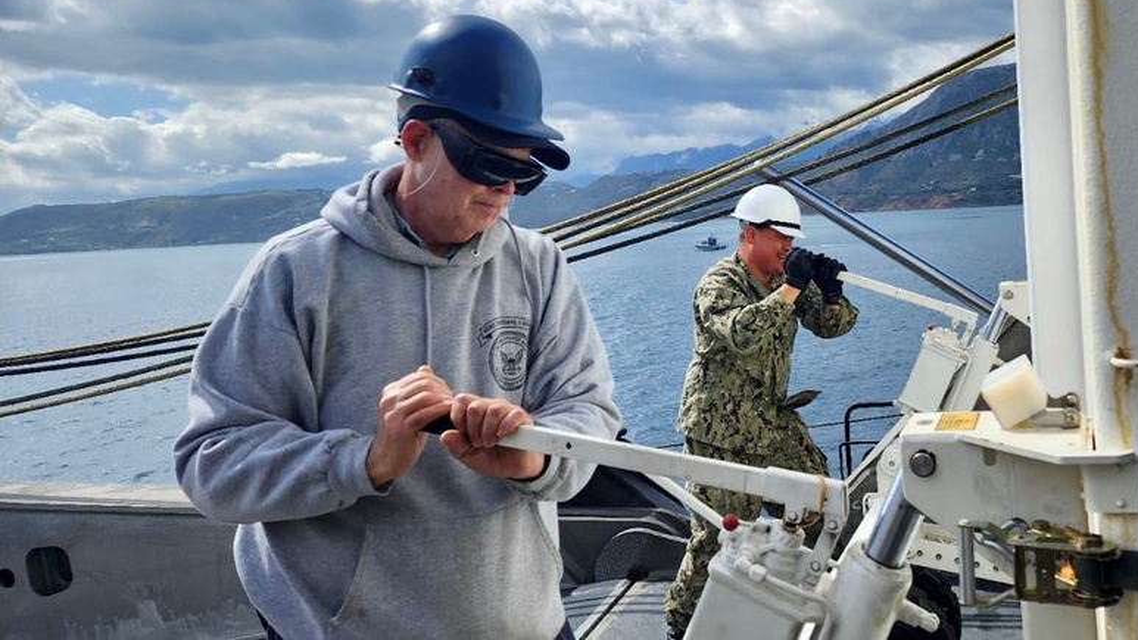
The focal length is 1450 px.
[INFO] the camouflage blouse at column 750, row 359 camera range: 4.16 metres
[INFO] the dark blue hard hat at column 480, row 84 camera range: 2.14 metres
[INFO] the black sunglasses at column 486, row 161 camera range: 2.11 metres
